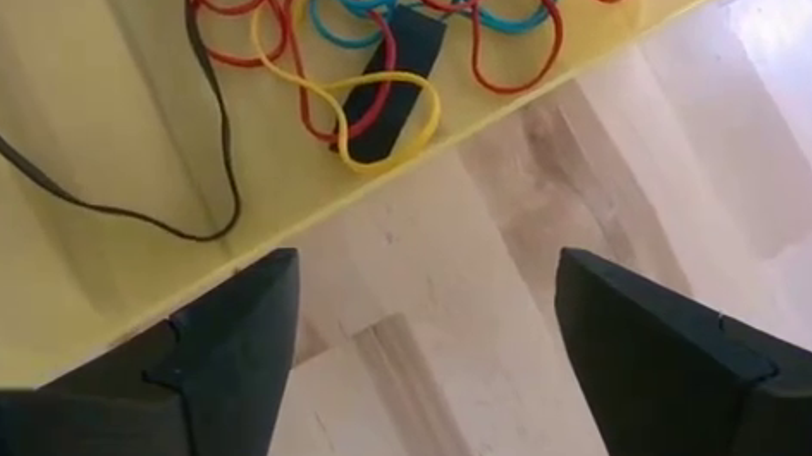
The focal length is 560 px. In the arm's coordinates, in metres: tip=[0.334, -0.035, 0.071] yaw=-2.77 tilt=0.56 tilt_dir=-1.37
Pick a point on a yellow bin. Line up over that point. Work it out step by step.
Yellow bin: pixel (28, 279)
Where the gripper would land: (391, 283)
Error right in the picture ≈ -0.113 m
Error up in the picture ≈ 0.000 m
Picture right, in the arm's axes = (cos(yaw), sin(yaw)) = (cos(-2.77), sin(-2.77)) = (-0.932, -0.363)
Picture up, in the arm's axes = (-sin(yaw), cos(yaw)) = (0.363, -0.932)
Move = error right · picture right + error up · picture up = -0.113 · (-0.932, -0.363) + 0.000 · (0.363, -0.932) = (0.105, 0.041) m
Goal = tip + move = (0.334, -0.035) + (0.105, 0.041) = (0.439, 0.006) m
Length of the move = √(0.105² + 0.041²) = 0.113 m
Already lined up (within 0.02 m)? 0.113 ≥ 0.02, so no
